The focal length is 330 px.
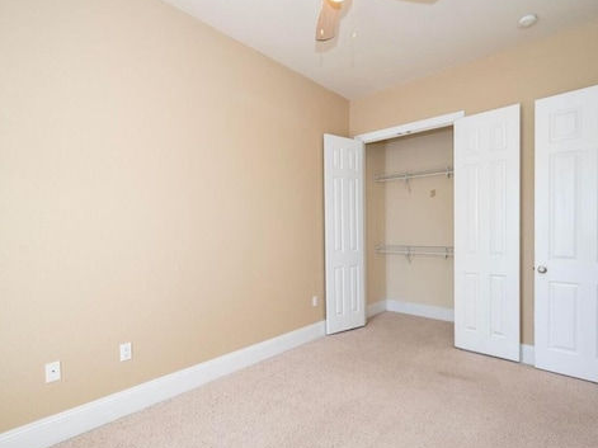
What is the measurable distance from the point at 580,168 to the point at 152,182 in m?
2.88

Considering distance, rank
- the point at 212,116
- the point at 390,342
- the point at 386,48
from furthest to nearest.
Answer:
the point at 390,342 > the point at 212,116 > the point at 386,48

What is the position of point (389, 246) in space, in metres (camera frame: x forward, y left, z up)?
(4.25, -1.18, -0.30)

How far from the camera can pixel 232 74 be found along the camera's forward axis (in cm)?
249

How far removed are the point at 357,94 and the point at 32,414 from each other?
3.65m

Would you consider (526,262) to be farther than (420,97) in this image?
No

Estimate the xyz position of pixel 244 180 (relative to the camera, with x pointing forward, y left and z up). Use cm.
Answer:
(270, 43, 34)

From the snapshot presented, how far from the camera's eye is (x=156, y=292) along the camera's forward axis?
2110mm

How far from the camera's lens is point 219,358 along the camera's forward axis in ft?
8.27

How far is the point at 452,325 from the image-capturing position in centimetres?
365

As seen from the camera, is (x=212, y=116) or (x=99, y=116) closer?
(x=99, y=116)

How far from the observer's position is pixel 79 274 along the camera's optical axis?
1.74 meters

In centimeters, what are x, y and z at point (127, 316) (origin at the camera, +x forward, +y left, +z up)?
(197, 100, -55)

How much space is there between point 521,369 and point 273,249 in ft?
7.29

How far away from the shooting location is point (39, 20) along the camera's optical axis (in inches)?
42.0

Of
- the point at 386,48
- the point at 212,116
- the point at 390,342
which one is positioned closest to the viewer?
the point at 386,48

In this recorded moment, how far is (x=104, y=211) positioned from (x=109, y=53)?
0.77m

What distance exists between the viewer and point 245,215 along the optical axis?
2.72 m

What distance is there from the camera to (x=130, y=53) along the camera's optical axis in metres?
1.52

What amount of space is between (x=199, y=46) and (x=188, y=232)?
45.0 inches

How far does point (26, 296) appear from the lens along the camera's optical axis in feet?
5.23

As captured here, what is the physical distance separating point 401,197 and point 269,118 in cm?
218

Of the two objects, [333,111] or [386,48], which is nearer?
[386,48]
